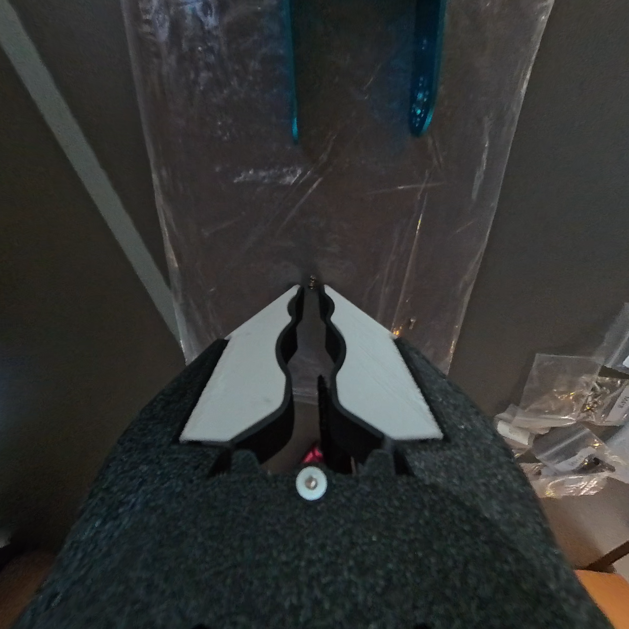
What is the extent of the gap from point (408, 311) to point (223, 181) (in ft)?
0.412

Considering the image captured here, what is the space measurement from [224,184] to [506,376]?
0.212 meters

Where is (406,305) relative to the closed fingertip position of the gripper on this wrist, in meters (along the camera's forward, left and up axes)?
(0.007, -0.056, -0.010)

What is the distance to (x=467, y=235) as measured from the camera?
0.145 meters

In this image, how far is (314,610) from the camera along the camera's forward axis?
3.8cm

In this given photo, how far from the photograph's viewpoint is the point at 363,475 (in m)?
0.056

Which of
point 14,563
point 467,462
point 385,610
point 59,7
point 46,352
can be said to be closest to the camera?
point 385,610

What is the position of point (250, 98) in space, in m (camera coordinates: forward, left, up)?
(0.121, 0.029, 0.099)

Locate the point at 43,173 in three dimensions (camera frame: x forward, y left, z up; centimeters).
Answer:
(13.0, 13.4, 6.9)

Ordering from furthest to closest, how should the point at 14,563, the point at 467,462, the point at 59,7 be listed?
the point at 14,563 > the point at 59,7 > the point at 467,462

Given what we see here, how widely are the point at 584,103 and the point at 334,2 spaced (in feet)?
0.399

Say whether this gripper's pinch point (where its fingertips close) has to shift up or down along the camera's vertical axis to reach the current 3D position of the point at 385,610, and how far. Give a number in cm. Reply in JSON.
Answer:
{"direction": "down", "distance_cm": 5.7}

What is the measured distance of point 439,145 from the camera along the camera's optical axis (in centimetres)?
12.8

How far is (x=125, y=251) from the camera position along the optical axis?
0.145m

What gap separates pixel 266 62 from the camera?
116 millimetres

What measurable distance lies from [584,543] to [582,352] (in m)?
0.228

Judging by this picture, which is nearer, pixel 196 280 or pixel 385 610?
pixel 385 610

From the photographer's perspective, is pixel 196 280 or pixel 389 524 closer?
pixel 389 524

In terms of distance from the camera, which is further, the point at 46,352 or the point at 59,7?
the point at 46,352

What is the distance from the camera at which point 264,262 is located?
0.488 ft

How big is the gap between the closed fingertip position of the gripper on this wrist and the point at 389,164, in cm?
7.4

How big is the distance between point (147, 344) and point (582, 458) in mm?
321

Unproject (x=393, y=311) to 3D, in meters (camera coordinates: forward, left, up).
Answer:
(0.161, -0.048, 0.002)

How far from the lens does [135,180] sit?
13.2 centimetres

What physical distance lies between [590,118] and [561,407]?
172mm

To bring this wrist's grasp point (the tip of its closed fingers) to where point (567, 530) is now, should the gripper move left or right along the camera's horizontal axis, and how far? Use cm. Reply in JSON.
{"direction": "right", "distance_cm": 23.8}

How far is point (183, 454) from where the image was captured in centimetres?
6.0
